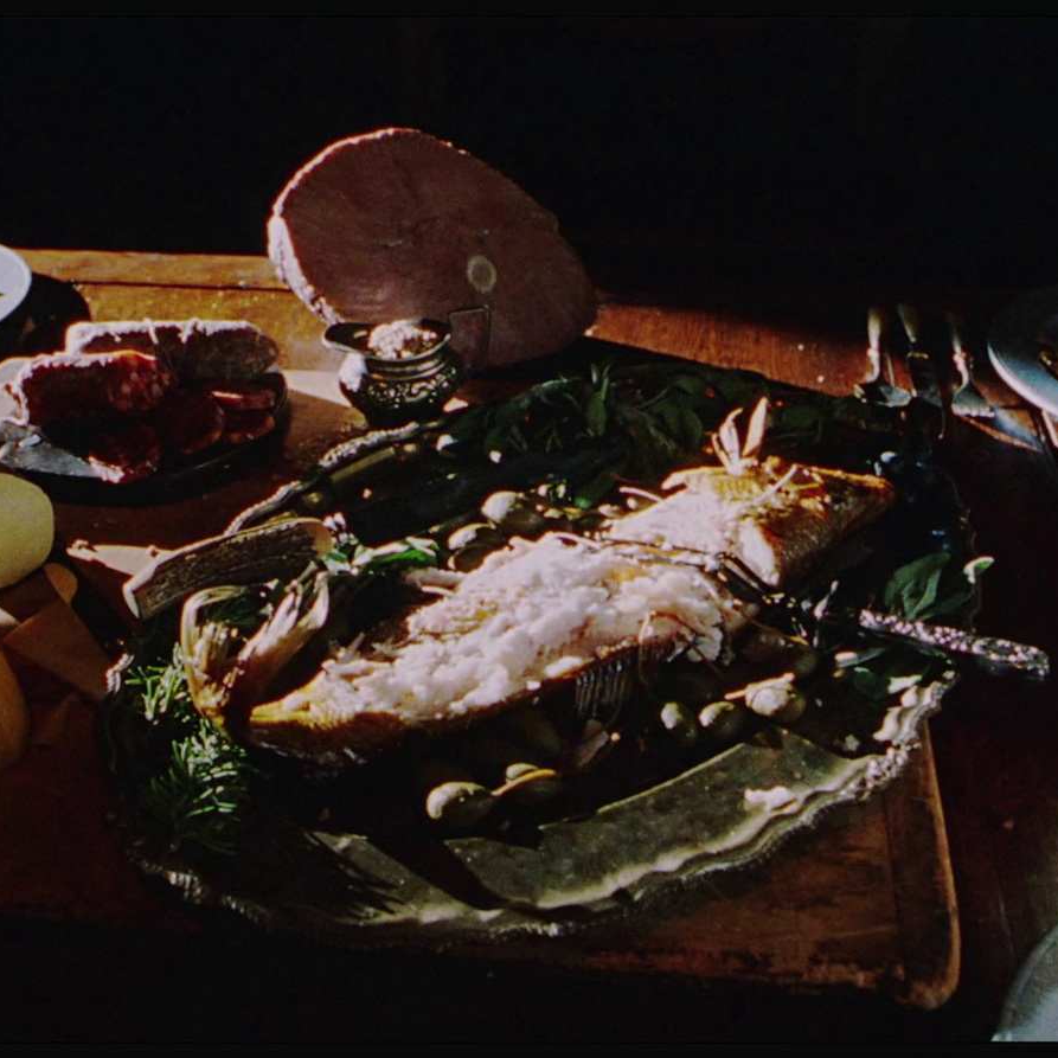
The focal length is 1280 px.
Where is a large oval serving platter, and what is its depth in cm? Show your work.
Position in the image: (571, 844)
Edge pixels: (146, 867), (950, 678)
Span in pixels = sqrt((950 - 146)^2 + (867 - 678)^2) = 826 px
Real span: about 41.8 cm
Depth = focal length * real span / span in pixels = 1280 * 41.8 / 826 = 64.8 cm
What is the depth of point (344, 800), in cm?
69.6
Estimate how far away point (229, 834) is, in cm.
65.5
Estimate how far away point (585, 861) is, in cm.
63.6
